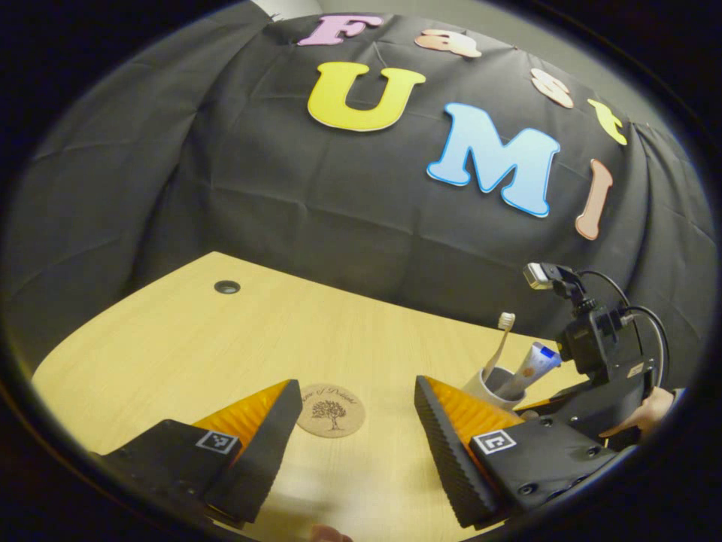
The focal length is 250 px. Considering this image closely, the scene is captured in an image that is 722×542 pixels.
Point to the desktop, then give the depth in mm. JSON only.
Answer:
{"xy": [180, 345], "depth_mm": 285}

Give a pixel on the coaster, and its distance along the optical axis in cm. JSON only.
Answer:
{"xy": [330, 410], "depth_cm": 27.5}

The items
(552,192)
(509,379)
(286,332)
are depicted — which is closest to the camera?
(509,379)

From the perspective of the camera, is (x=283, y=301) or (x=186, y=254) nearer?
(x=283, y=301)

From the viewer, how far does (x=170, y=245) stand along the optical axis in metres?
0.817

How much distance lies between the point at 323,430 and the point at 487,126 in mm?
977

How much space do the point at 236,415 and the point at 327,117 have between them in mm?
890

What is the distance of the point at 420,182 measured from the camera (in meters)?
0.699

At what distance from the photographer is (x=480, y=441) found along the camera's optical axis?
0.194 feet

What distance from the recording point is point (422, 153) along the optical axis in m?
0.672

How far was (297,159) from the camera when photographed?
2.322 ft

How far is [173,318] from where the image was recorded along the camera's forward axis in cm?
33.0

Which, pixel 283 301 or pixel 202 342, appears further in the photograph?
pixel 283 301

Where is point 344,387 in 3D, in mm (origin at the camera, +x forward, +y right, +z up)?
(332, -26, -204)

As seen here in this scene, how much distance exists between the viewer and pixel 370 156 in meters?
0.691

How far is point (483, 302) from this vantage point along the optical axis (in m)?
0.779

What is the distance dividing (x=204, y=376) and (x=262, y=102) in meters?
0.989

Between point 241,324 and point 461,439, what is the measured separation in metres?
0.428

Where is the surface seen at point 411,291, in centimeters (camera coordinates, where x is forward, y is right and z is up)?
(79.7, 17.2, -7.9)
